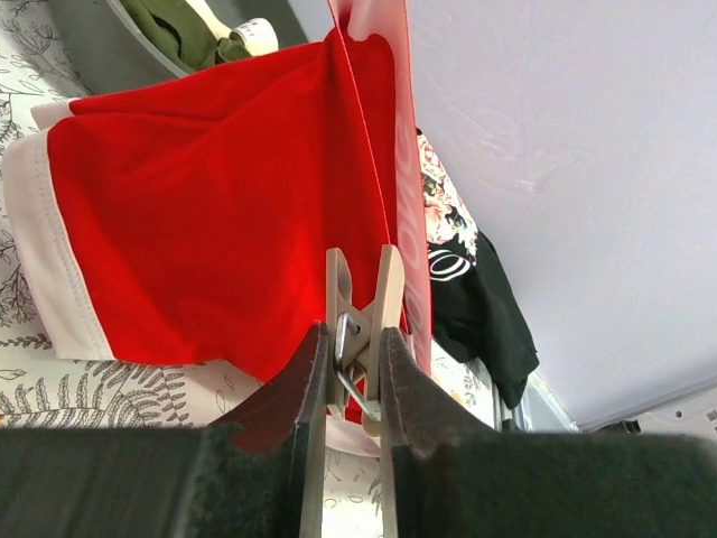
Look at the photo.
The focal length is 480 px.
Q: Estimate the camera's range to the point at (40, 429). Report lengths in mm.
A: 34 millimetres
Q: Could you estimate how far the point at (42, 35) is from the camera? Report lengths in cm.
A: 29.0 centimetres
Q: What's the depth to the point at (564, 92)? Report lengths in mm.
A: 579 millimetres
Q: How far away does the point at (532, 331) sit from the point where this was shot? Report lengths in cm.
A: 74.2 centimetres
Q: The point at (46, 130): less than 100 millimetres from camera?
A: no
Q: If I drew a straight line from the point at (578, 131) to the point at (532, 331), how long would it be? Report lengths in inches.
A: 12.0 inches
